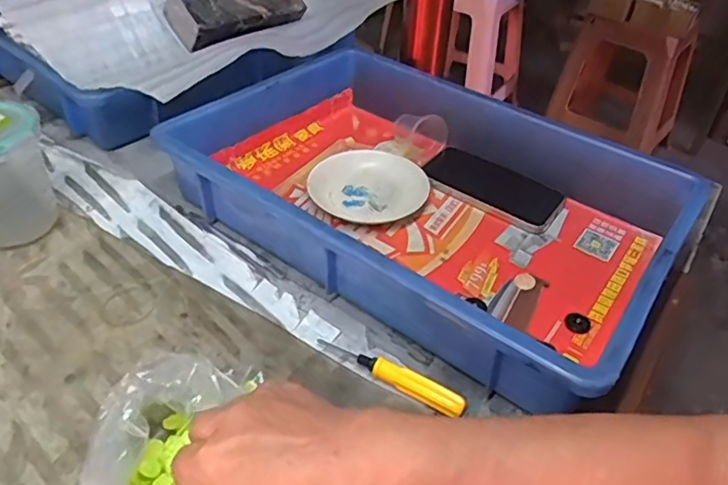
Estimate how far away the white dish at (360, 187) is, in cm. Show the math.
Opposite edges: (306, 186), (430, 186)
Physical span across the view ≈ 12.8 cm
Apparent span = 430 - 306 = 124 px
Focal length ≈ 580 px
Distance from the camera = focal length * physical span / apparent span = 580 * 12.8 / 124 = 59.9 cm
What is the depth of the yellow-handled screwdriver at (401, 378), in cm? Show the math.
Opposite edges: (321, 339), (462, 415)
Physical span across the view ≈ 11.7 cm
Apparent span = sqrt((462 - 321)^2 + (415 - 339)^2) = 160 px
Distance from the camera = focal length * physical span / apparent span = 580 * 11.7 / 160 = 42.4 cm
